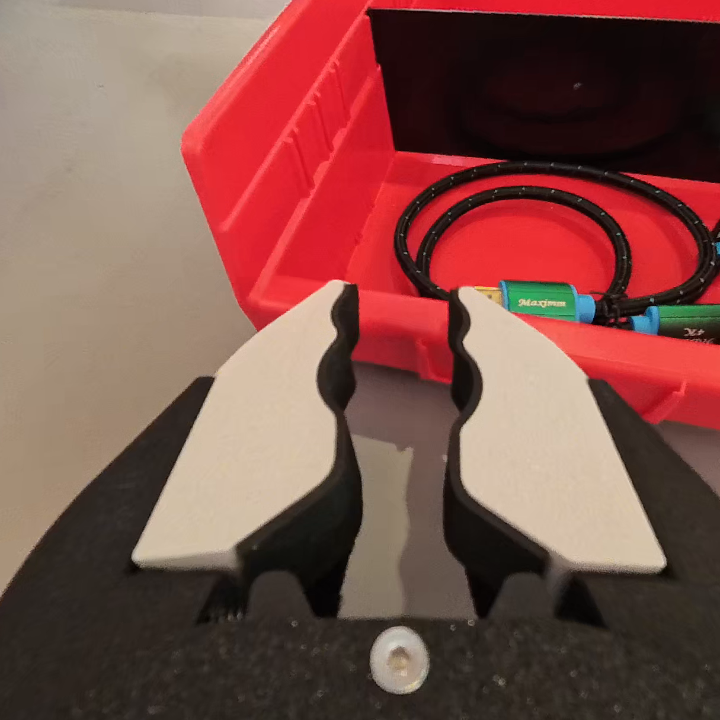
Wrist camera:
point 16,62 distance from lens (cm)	39.6
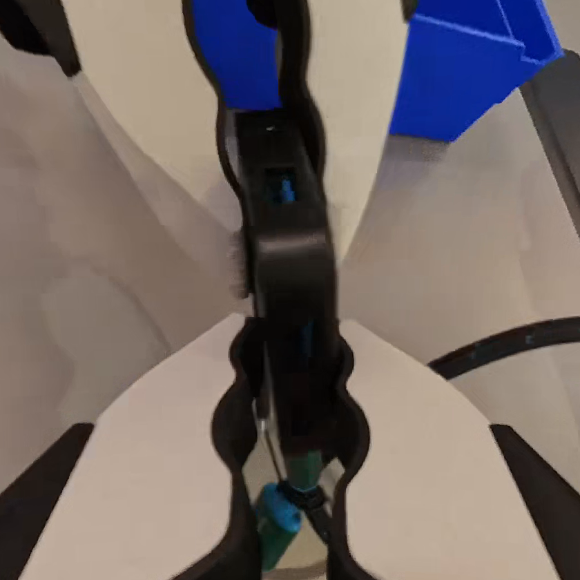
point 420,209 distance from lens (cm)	43.5
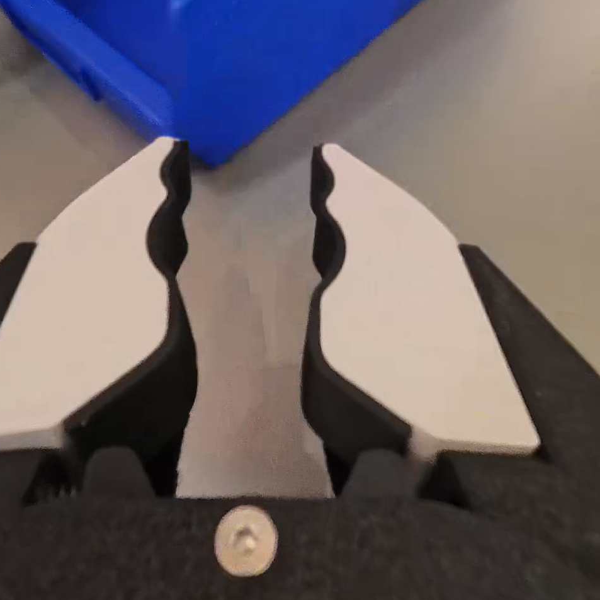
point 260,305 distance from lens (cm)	20.6
